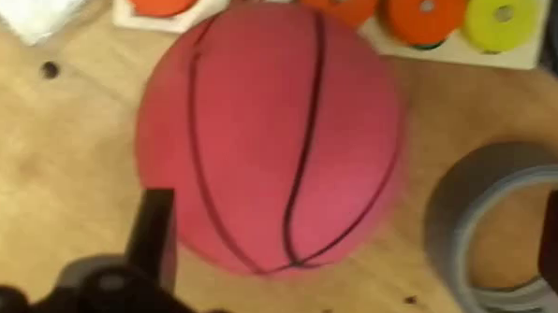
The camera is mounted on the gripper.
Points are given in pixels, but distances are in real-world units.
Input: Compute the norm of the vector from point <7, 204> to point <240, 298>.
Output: 139 millimeters.
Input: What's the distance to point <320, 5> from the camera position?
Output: 322 millimeters.
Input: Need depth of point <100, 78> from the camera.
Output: 355 millimeters.
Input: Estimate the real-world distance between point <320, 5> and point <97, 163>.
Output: 147 millimeters.
